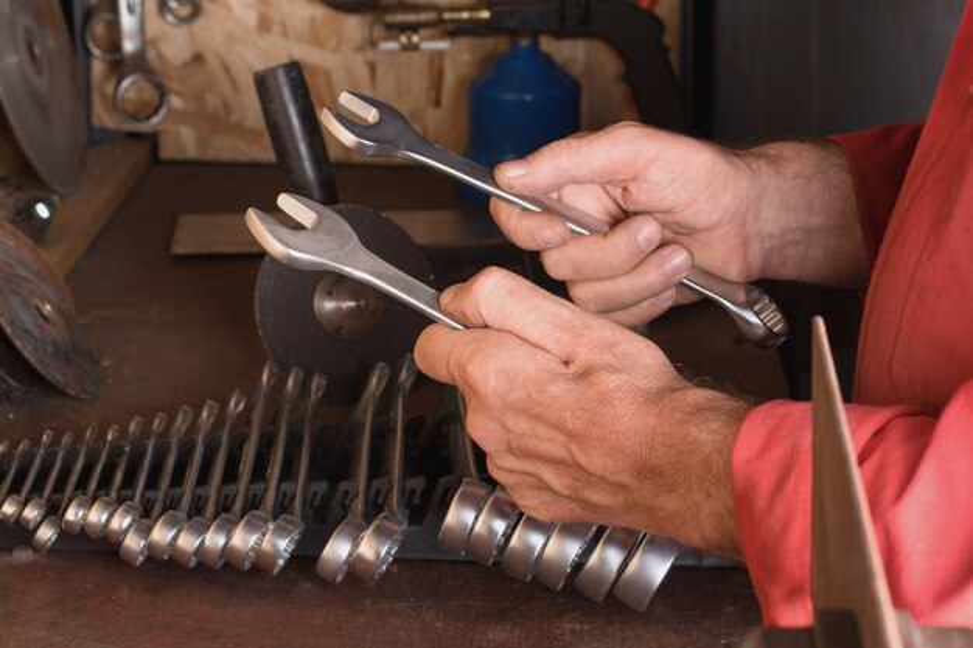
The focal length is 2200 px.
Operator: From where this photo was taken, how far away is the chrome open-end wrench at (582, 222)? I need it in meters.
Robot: 1.096 m
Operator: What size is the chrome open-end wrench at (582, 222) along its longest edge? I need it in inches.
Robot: 9.6 in
